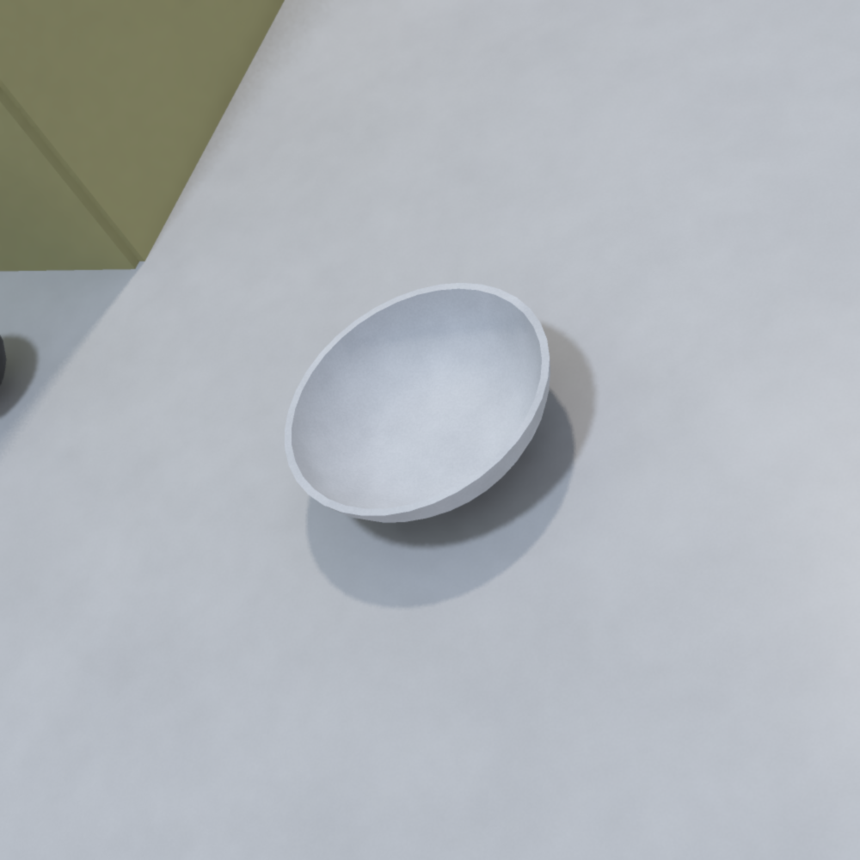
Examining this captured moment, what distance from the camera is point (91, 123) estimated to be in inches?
31.97

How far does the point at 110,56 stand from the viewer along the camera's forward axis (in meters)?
0.82

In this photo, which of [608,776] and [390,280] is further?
[390,280]

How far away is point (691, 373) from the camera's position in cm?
66.2

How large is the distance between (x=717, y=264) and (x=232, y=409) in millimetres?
215

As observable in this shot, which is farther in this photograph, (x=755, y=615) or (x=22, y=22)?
(x=22, y=22)

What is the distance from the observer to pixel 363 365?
712 mm

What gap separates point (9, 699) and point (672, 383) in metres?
0.29

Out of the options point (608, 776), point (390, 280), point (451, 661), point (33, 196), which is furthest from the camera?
point (33, 196)

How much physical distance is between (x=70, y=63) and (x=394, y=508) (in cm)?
29.2

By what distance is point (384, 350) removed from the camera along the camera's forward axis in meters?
0.71

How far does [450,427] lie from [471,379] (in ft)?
0.08

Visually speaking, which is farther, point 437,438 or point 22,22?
point 22,22

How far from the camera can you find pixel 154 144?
2.787 ft

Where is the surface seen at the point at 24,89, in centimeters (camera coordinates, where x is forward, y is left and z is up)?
(77.5, 17.7, 14.9)

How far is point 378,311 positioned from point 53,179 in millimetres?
191

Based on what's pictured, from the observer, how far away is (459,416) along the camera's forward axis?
0.69 m

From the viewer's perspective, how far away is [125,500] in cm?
75.1

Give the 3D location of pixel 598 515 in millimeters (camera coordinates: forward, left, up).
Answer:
(640, -61, -31)

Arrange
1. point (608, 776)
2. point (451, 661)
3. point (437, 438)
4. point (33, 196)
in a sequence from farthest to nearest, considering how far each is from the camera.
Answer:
point (33, 196) → point (437, 438) → point (451, 661) → point (608, 776)

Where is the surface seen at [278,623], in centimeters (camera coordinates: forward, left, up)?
(67.3, 5.8, -7.3)

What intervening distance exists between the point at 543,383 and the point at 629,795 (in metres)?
0.16

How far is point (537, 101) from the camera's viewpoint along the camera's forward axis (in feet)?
2.61
